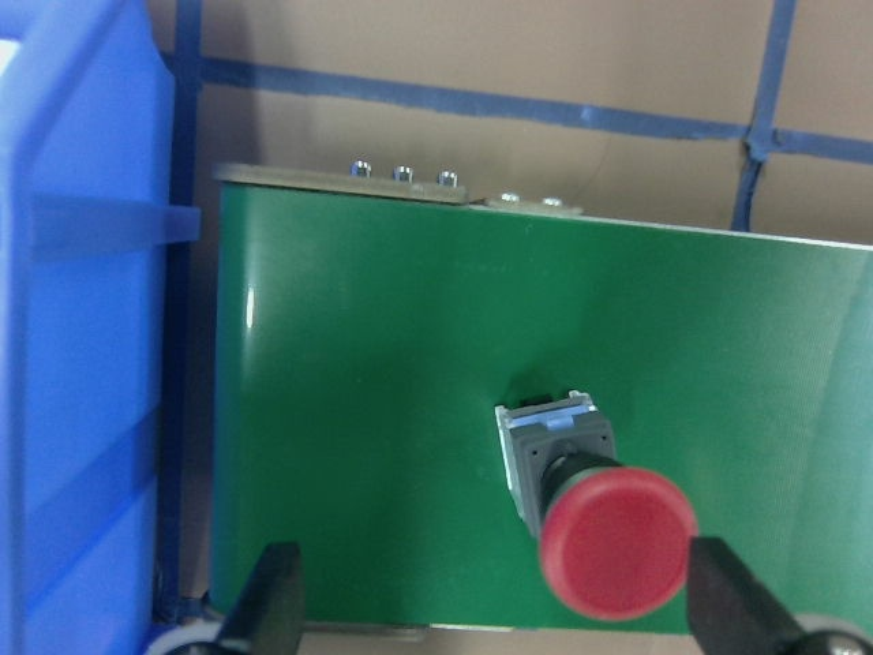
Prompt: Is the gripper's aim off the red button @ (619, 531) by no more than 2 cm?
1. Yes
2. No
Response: 2

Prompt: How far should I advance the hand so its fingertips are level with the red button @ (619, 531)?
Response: 0.3 in.

